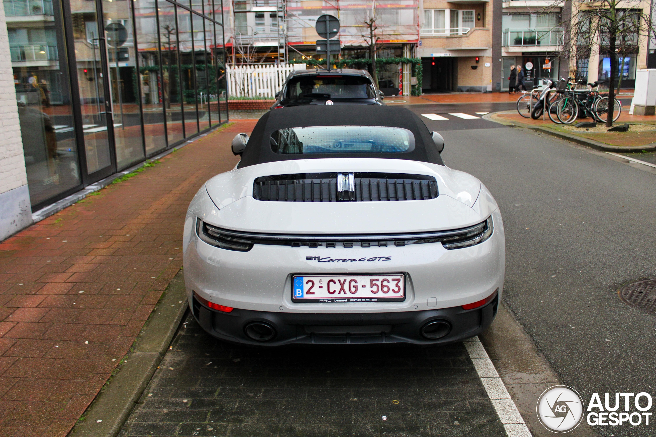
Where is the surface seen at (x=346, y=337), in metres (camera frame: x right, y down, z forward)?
(0.10, 0.62, 3.05)

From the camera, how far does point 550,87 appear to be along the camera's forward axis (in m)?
16.9

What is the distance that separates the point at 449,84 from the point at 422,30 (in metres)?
5.35

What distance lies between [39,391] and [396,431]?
74.8 inches

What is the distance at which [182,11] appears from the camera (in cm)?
1386

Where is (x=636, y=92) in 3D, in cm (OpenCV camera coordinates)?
(984, -404, 1856)

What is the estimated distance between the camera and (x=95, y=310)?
4086 millimetres

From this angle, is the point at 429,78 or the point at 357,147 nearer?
the point at 357,147

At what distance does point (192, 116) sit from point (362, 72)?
5.78 metres

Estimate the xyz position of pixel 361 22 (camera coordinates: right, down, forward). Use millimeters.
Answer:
(2205, -12810, 38062)

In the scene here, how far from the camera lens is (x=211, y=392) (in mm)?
3195

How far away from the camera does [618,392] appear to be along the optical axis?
123 inches

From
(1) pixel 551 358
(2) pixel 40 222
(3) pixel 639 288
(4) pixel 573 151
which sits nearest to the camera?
(1) pixel 551 358

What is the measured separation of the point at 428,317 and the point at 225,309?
1069 mm

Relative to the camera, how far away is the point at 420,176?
11.1ft

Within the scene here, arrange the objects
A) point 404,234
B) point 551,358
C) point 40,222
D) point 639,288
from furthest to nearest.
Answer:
point 40,222
point 639,288
point 551,358
point 404,234

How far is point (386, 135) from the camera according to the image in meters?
4.14

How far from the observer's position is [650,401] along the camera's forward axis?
9.98 ft

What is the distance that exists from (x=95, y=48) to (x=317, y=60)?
2829 centimetres

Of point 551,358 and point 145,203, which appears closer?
point 551,358

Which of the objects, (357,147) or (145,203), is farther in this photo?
(145,203)

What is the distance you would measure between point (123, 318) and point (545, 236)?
4184 millimetres

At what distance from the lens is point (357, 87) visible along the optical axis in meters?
10.1
